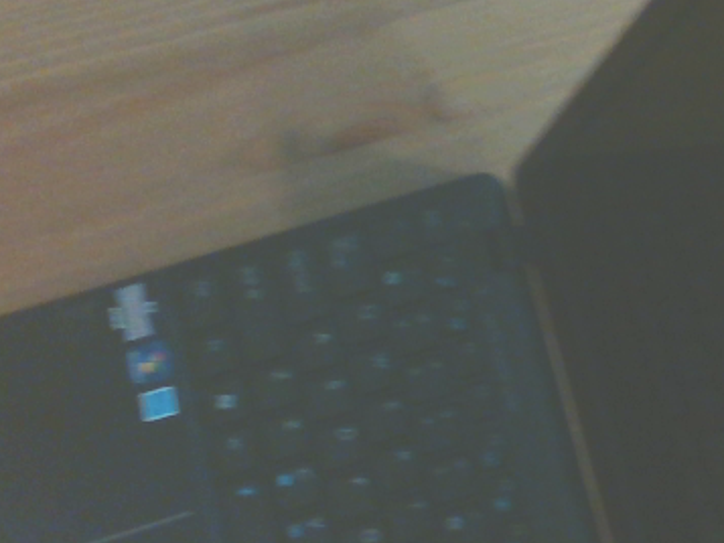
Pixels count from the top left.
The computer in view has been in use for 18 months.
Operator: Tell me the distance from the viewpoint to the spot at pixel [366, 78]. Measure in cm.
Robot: 35.0 centimetres
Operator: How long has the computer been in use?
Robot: 18 months.
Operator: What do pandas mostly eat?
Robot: Pandas mostly eat bamboo.
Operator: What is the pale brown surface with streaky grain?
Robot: It is a wooden surface, probably a tabletop.
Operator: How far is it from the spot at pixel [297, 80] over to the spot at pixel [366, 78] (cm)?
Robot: 1.9 centimetres
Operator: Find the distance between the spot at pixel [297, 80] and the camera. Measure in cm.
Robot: 35.0 centimetres
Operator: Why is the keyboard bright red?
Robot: It isn't red; it's dark, nearly black.
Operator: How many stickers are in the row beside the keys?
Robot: There are three stickers.
